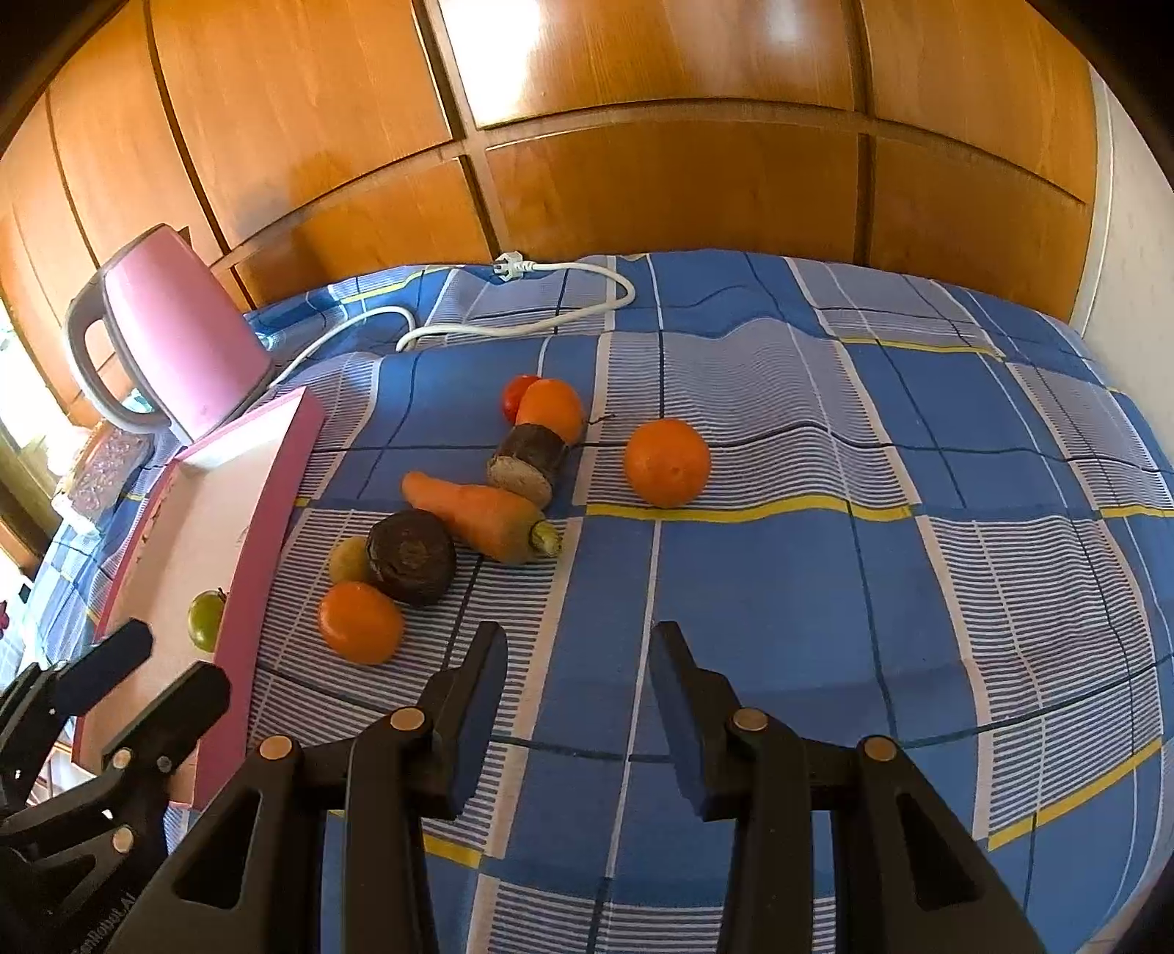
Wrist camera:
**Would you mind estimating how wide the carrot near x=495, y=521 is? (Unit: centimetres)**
About 2.6 cm

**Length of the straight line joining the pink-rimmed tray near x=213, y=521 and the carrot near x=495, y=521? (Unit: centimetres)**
About 25.2 cm

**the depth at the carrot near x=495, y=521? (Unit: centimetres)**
About 18.3 cm

